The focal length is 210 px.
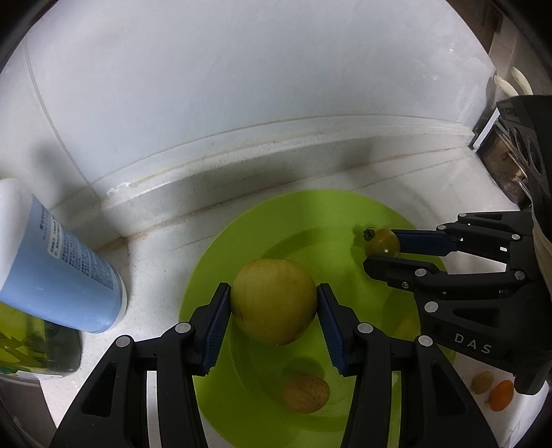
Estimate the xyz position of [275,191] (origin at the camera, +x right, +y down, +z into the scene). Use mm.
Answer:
(3, -41, 198)

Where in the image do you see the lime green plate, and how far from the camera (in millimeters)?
(311,210), 166 millimeters

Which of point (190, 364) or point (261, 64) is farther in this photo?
point (261, 64)

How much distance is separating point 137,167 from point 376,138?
0.766 ft

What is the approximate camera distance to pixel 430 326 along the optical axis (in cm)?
6.7

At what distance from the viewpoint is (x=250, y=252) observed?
0.15m

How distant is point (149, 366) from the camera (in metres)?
0.06

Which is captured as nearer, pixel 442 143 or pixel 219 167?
pixel 219 167

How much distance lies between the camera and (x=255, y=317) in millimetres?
95

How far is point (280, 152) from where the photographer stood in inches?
6.56

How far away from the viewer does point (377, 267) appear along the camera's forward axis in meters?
0.13

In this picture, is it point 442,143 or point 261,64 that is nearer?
point 261,64

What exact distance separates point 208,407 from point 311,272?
11.8cm

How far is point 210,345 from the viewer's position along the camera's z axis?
7.3cm

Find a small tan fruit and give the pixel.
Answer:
(306, 394)

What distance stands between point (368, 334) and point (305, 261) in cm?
9.0

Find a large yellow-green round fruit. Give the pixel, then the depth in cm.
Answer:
(273, 307), 9.4 cm

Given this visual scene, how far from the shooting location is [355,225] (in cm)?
16.6

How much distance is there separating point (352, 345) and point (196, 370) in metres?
0.06

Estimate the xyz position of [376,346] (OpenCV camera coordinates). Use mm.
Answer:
(38, 41, 63)
